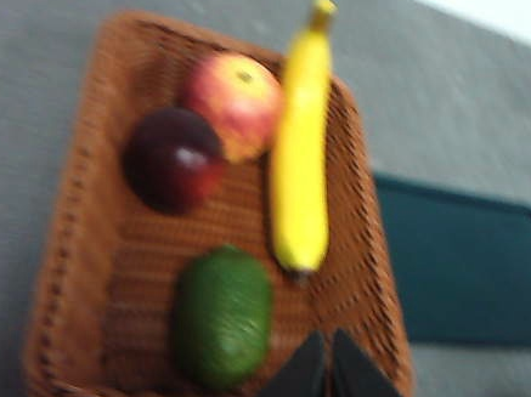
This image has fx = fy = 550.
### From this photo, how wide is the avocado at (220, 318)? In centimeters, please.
roughly 5.4cm

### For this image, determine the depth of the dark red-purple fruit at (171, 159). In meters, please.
0.328m or so.

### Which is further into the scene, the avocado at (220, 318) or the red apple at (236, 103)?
The farther one is the red apple.

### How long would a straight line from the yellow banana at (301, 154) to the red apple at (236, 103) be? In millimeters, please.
I get 60mm.

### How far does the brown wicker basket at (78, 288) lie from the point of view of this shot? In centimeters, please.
It's roughly 27.0cm from the lens.

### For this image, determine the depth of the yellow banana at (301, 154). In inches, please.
That's 15.6in.

